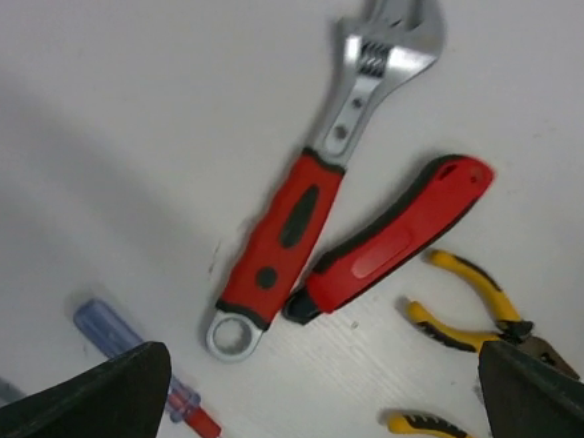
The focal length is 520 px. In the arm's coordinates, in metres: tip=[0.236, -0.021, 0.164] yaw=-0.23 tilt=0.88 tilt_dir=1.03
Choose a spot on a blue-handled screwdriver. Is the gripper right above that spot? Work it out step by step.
Blue-handled screwdriver: at (97, 321)
Where the gripper would land: (240, 308)
Offset right in the picture ~ -0.074 m
Offset up in the picture ~ -0.004 m
Picture right, in the arm's axes = (cos(yaw), sin(yaw)) = (cos(-0.23), sin(-0.23)) = (0.974, -0.228)
Picture up, in the arm's axes = (-sin(yaw), cos(yaw)) = (0.228, 0.974)
Move = offset right * picture right + offset up * picture up = -0.074 * (0.974, -0.228) + (-0.004) * (0.228, 0.974) = (-0.073, 0.013) m
Goal = tip + move = (0.236, -0.021) + (-0.073, 0.013) = (0.163, -0.008) m
Length of the move = sqrt((-0.073)**2 + 0.013**2) = 0.074 m
Lined up (within 0.02 m)? 0.074 >= 0.02, so no
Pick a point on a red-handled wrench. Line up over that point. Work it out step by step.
Red-handled wrench: at (387, 47)
Where the gripper would land: (240, 308)
Offset right in the picture ~ 0.088 m
Offset up in the picture ~ 0.152 m
Picture right, in the arm's axes = (cos(yaw), sin(yaw)) = (cos(-0.23), sin(-0.23)) = (0.974, -0.228)
Picture up, in the arm's axes = (-sin(yaw), cos(yaw)) = (0.228, 0.974)
Move = offset right * picture right + offset up * picture up = 0.088 * (0.974, -0.228) + 0.152 * (0.228, 0.974) = (0.120, 0.128) m
Goal = tip + move = (0.236, -0.021) + (0.120, 0.128) = (0.356, 0.107) m
Length of the move = sqrt(0.120**2 + 0.128**2) = 0.175 m
Lined up already (within 0.02 m)? 0.175 >= 0.02, so no
